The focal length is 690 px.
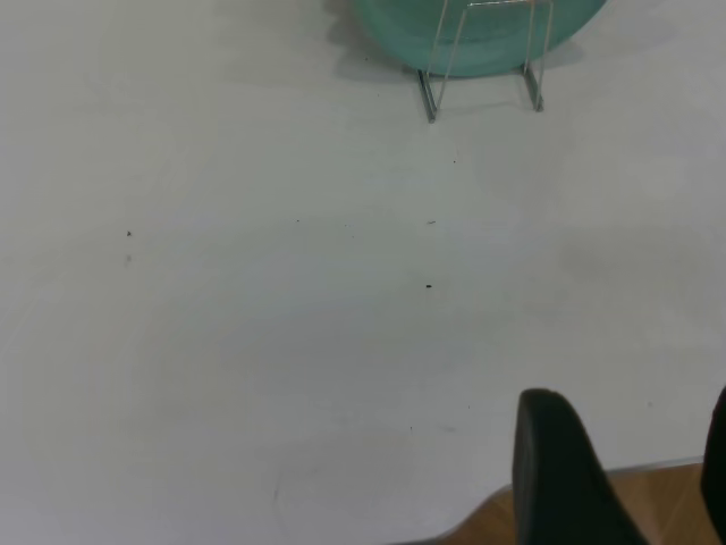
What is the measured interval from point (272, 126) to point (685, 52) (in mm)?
341

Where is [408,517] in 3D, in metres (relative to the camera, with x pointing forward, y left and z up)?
(0.410, -0.022, -0.139)

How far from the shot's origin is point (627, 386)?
448 millimetres

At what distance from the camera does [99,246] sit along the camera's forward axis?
492 mm

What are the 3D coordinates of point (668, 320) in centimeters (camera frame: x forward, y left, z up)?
(46.8, -19.9, -2.7)

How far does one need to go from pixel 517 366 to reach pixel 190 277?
230 mm

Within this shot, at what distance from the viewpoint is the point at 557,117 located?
544 millimetres

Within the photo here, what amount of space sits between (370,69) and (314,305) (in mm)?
214

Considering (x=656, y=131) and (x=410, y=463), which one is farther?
(x=656, y=131)

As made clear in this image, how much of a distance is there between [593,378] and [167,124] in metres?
0.364

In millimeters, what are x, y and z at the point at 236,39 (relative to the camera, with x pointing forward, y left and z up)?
(580, 111, 201)

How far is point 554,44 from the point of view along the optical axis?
21.27 inches

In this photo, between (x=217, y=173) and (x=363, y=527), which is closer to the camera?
(x=363, y=527)

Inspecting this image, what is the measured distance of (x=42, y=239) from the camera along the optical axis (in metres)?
0.495

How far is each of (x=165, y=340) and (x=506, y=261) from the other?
239 mm

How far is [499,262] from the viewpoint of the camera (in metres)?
0.487

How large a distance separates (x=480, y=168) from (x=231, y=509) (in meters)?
0.295

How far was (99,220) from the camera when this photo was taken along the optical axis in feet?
1.647

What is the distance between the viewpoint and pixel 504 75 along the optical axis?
0.562 m

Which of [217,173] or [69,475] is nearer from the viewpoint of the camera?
[69,475]

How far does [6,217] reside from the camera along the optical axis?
1.649 feet
